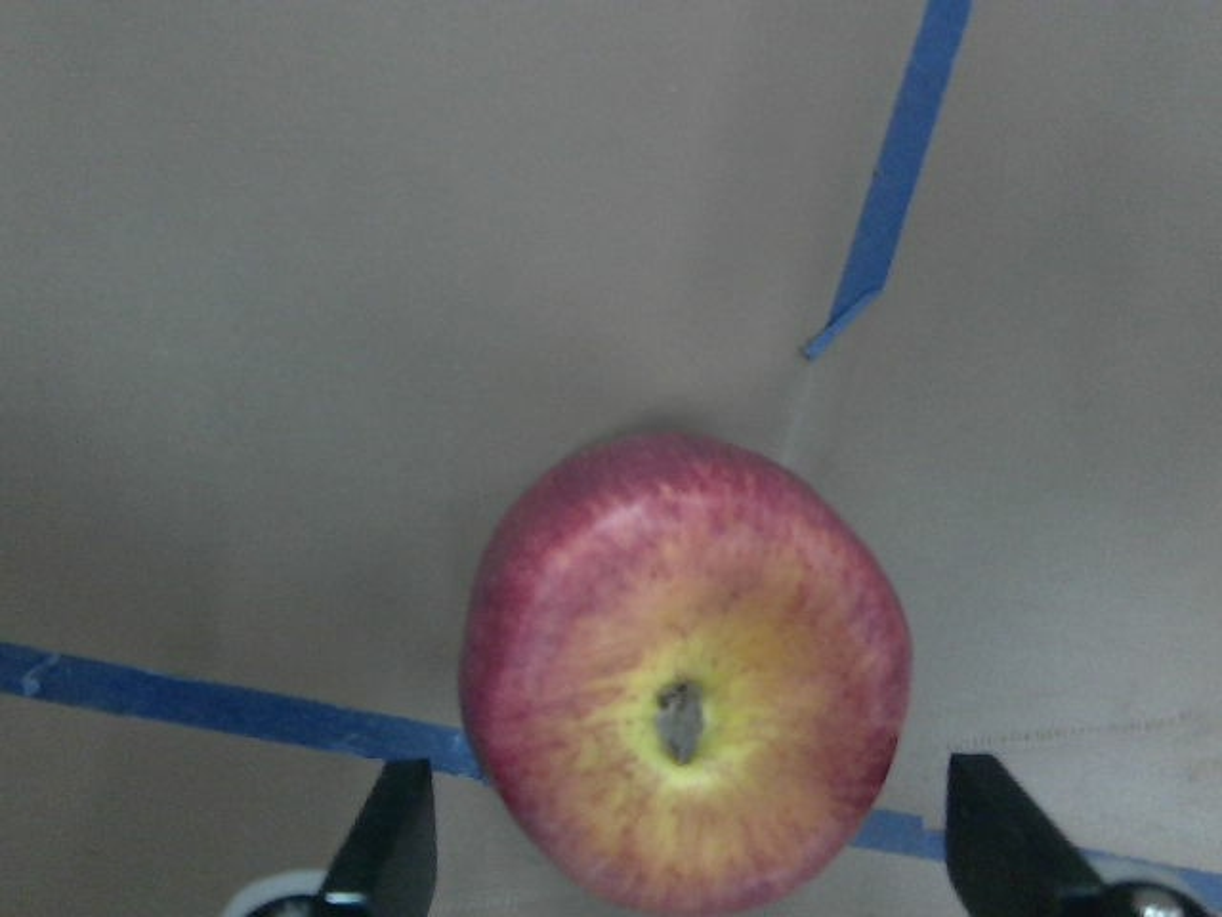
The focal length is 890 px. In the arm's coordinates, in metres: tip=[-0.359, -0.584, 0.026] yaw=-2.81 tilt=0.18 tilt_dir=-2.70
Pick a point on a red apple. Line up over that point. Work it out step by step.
Red apple: at (690, 650)
Where the gripper would land: (684, 779)
Offset right in the image ≈ -0.004 m
Offset up in the image ≈ 0.031 m
Image right, in the arm's axes = (cos(yaw), sin(yaw)) = (cos(-2.81), sin(-2.81)) = (-0.946, -0.326)
Image up, in the arm's axes = (-sin(yaw), cos(yaw)) = (0.326, -0.946)
Move = offset right · image right + offset up · image up = -0.004 · (-0.946, -0.326) + 0.031 · (0.326, -0.946) = (0.014, -0.028) m
Goal = tip + move = (-0.359, -0.584) + (0.014, -0.028) = (-0.345, -0.612) m
Length of the move = √(0.014² + (-0.028)²) = 0.031 m
Lined up before the move (within 0.02 m)? 0.031 ≥ 0.02, so no
